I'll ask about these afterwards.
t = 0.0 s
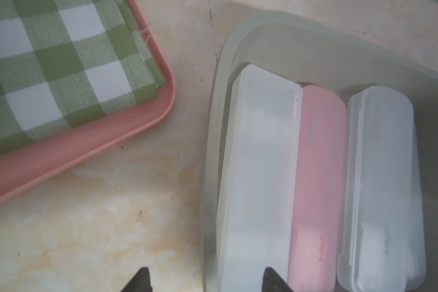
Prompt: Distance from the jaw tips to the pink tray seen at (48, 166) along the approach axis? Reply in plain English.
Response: Roughly 5.7 cm ahead of the tips.

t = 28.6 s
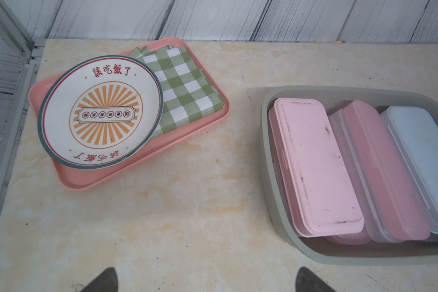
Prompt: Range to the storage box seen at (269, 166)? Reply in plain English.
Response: 24.0 cm, roughly.

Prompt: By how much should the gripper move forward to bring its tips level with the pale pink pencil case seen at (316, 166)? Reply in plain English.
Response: About 16.5 cm, forward only.

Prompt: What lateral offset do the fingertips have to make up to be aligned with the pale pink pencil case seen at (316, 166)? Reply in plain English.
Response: My estimate is 16.4 cm right.

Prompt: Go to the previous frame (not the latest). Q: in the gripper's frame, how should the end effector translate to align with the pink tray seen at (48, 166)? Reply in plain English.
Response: It needs 11.2 cm left and 2.9 cm up.

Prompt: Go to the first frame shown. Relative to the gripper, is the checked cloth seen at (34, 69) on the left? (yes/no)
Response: yes

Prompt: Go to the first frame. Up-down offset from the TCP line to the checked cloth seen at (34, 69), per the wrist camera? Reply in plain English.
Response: Target offset 8.9 cm up.

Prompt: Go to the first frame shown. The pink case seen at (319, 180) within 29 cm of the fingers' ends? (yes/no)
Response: yes

